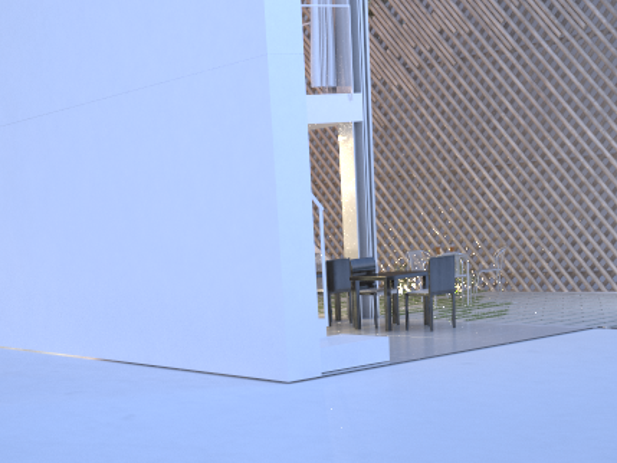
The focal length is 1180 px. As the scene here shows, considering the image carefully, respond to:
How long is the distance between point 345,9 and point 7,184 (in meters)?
2.37

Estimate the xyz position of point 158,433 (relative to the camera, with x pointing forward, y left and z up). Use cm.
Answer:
(455, 57, -74)

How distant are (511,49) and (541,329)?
3221 millimetres

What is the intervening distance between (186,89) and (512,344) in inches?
81.5

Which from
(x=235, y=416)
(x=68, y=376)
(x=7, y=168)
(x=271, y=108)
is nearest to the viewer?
(x=235, y=416)

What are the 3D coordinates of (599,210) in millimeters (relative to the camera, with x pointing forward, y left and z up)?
(9045, -2043, 97)

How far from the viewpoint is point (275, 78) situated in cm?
559

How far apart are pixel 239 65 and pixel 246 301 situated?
101cm

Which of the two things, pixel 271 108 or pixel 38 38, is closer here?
pixel 271 108

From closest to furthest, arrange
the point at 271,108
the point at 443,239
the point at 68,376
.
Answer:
the point at 271,108
the point at 68,376
the point at 443,239

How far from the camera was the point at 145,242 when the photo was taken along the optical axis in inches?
259

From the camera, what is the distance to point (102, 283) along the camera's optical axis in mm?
7048

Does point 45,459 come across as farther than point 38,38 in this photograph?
No

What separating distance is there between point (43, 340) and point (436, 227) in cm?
365

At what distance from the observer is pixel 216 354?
6099 mm

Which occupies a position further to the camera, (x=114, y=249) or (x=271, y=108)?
(x=114, y=249)

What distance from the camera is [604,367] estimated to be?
17.7ft

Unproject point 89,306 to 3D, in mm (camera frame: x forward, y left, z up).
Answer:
(7221, 1291, -424)

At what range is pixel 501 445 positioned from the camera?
3.88 meters

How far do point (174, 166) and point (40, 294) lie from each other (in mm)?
1943

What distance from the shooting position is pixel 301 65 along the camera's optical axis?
5.68m

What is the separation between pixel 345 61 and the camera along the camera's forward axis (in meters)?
8.26

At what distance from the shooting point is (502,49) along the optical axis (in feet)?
31.5
